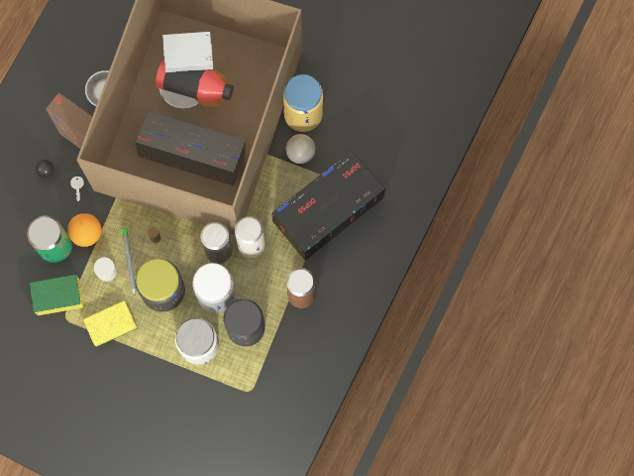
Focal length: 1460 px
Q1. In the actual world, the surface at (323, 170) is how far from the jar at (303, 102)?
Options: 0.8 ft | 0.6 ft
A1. 0.6 ft

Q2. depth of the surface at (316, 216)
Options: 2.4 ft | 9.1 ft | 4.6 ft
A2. 9.1 ft

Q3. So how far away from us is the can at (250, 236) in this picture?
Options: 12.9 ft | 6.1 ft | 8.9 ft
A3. 8.9 ft

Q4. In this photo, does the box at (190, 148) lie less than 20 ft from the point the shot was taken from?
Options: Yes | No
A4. Yes

